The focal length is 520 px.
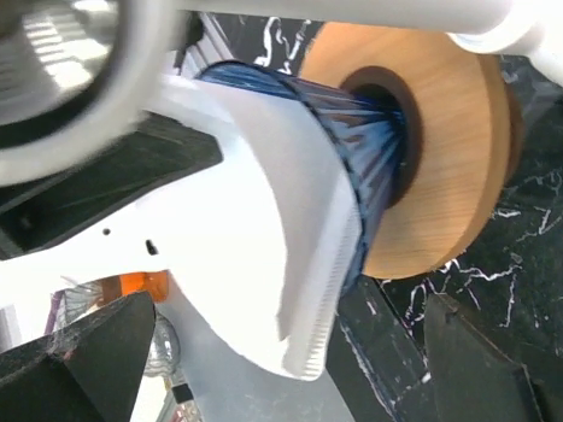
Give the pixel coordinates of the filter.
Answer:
(282,214)

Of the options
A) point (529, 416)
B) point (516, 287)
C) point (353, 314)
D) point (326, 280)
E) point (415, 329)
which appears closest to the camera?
point (529, 416)

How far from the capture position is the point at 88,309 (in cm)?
81.1

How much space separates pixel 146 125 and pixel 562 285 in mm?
255

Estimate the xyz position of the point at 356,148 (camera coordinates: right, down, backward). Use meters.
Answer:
(0.026, -0.021, -0.178)

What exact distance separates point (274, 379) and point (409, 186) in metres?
0.461

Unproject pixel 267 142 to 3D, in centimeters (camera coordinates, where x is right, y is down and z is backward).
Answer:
(-0.4, -2.1, -16.2)

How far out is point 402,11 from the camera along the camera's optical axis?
10.9 cm

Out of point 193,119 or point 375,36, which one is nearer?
point 193,119

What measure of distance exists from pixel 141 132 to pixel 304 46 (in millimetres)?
340

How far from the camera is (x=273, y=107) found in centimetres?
16.9

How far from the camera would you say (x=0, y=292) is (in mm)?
417

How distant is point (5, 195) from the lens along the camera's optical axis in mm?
176

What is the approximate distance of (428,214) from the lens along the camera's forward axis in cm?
20.0

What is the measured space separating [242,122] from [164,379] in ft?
2.681

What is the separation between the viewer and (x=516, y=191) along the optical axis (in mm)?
321

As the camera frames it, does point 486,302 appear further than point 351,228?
Yes

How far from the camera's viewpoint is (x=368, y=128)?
19.0cm
